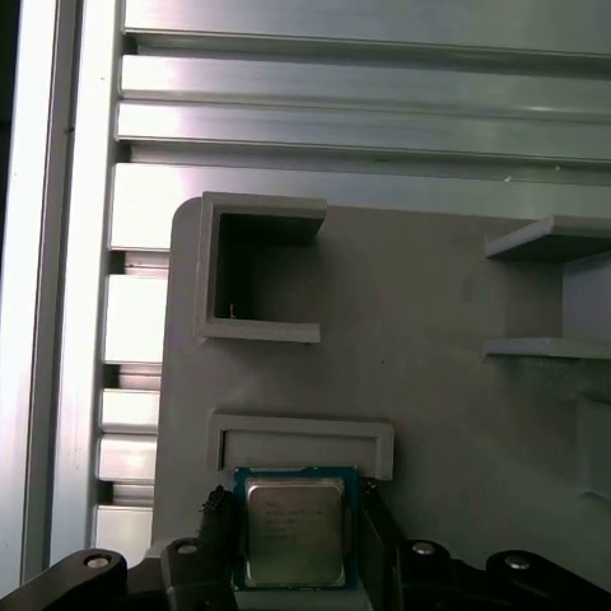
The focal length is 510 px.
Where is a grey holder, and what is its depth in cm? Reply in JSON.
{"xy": [592, 276], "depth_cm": 15.8}
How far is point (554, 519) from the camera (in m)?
0.170
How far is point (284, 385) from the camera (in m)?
0.170
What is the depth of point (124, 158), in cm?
18.5
